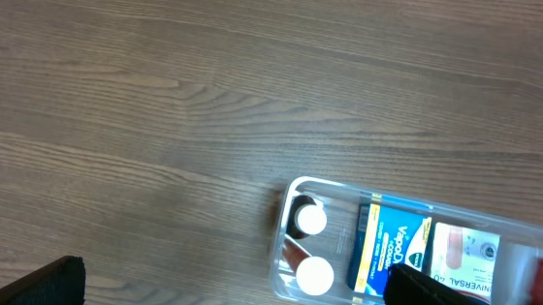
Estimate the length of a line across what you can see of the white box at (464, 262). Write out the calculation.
Actual size ≈ 8.0 cm
Edge pixels: (429, 256), (494, 268)
Apparent size = √((494 - 429)² + (268 - 256)²) = 66 px
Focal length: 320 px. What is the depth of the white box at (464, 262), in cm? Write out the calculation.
Distance from the camera = focal length × actual size / apparent size = 320 × 8.0 / 66 = 38.8 cm
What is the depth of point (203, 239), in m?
0.42
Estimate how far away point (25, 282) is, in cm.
7.4
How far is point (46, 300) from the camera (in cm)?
7.7
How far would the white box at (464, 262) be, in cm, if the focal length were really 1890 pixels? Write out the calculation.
Distance from the camera = focal length × actual size / apparent size = 1890 × 8.0 / 66 = 229.1 cm
